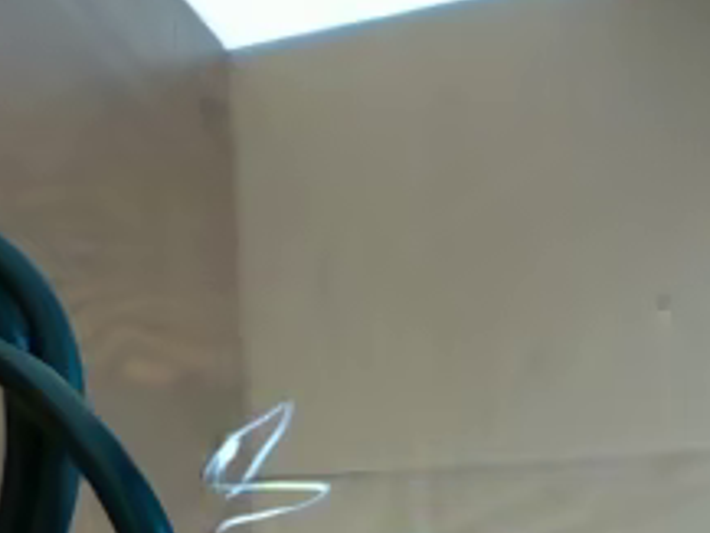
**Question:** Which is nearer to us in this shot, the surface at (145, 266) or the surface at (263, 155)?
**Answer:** The surface at (145, 266), it seems.

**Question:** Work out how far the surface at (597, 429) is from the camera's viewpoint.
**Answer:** The camera is 89.2 centimeters from the surface at (597, 429).

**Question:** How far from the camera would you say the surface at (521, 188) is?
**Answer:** 94.1 centimeters, roughly.

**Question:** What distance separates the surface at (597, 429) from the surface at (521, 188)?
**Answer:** Just about 21.3 centimeters.

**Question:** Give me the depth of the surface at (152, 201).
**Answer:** 80.4 centimeters.

